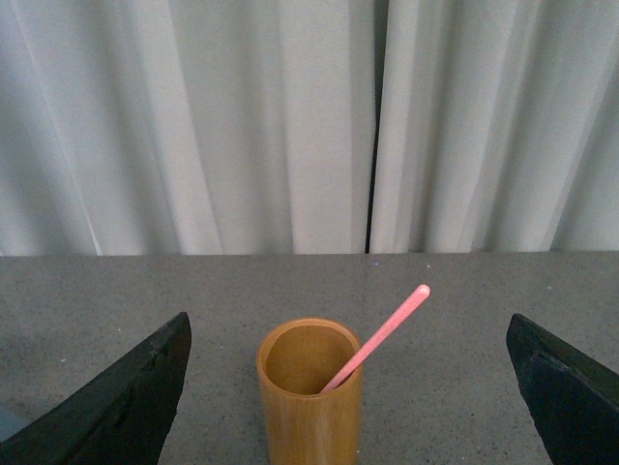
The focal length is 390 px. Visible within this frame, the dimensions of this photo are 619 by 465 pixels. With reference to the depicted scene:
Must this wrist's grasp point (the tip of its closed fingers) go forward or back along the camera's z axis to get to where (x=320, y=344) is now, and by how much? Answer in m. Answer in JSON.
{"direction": "forward", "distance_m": 0.224}

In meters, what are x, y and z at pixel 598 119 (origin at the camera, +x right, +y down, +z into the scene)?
(0.423, -0.173, 0.560)

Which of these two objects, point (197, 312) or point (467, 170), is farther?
point (467, 170)

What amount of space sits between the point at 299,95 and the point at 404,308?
38.1 cm

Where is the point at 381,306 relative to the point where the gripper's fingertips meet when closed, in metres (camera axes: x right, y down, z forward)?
(0.092, 0.074, 0.439)

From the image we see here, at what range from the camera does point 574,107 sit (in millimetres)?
529

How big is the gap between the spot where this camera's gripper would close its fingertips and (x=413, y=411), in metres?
0.34

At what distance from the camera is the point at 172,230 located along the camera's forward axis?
682mm

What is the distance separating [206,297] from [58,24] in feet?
1.31

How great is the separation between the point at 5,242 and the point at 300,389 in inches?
25.18

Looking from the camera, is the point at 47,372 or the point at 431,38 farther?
the point at 431,38

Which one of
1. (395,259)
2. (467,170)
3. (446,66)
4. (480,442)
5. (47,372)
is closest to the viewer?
(480,442)

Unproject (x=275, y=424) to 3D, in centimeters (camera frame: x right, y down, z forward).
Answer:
(-2.6, 13.8, 28.3)

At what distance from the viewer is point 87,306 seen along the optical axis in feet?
1.81

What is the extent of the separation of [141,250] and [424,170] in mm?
502

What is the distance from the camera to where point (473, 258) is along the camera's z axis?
2.127ft

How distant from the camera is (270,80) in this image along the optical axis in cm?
53.6

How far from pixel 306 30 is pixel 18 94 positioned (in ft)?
1.43

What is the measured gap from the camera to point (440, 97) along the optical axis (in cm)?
55.9

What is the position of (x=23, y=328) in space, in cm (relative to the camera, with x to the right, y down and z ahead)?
(-38.6, 12.3, 51.3)

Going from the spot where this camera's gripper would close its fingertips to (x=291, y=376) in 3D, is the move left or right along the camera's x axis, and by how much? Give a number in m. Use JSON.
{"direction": "left", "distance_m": 0.024}

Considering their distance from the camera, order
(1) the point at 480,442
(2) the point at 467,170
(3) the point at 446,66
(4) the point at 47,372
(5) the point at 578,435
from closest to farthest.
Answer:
1. (5) the point at 578,435
2. (1) the point at 480,442
3. (4) the point at 47,372
4. (3) the point at 446,66
5. (2) the point at 467,170

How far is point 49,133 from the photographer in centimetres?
57.5

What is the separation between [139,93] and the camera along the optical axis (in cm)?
55.5

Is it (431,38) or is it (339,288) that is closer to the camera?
(431,38)

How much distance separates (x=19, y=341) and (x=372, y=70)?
58.1cm

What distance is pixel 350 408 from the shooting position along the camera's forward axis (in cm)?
27.6
